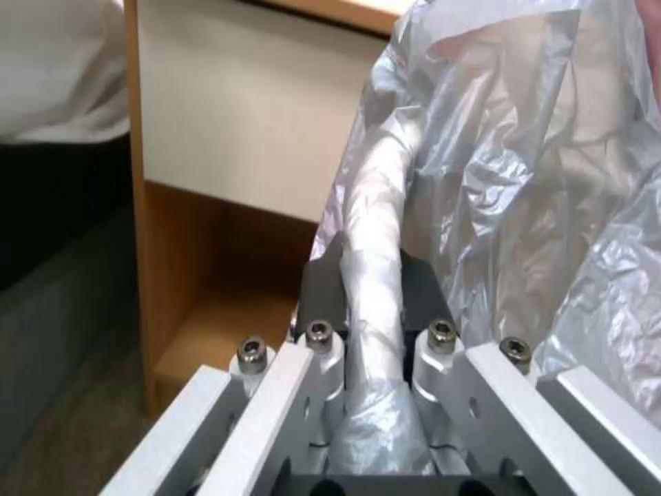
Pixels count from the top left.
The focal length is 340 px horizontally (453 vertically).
How far does the point at (128,355) lie from the point of view of this shot, in cm? No need to be exact.
Answer:
54
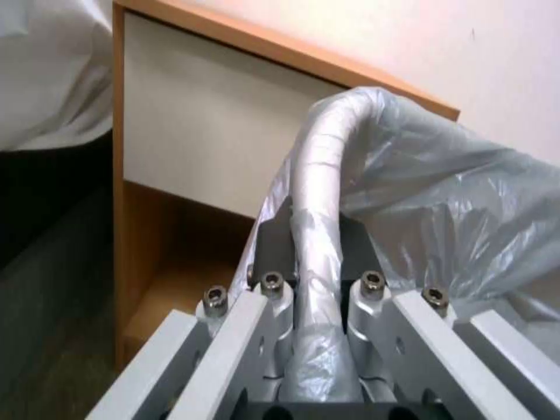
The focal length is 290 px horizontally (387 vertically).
How far does the point at (268,154) lie from the point of view of this shot, in cm? No need to be exact.
Answer:
34
